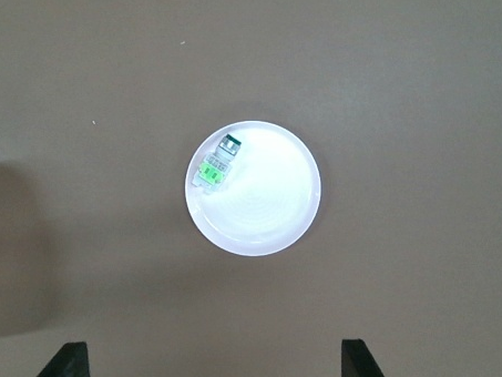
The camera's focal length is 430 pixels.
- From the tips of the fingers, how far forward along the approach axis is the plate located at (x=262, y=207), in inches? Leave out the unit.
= 17.2
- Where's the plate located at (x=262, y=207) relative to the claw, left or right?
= right
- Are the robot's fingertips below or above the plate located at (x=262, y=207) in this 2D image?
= below
